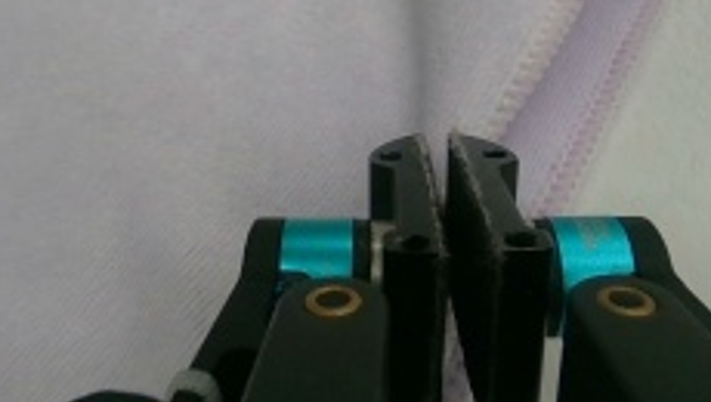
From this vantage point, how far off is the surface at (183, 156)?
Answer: Approximately 13.2 cm.
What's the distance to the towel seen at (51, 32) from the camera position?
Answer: Estimated at 14.9 cm.
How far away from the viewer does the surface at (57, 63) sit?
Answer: 14.5 cm or so.
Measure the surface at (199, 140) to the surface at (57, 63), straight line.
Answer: They're about 4.0 cm apart.
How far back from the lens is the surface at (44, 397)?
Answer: That's 11.3 cm.
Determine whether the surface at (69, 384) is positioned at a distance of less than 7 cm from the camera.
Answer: no
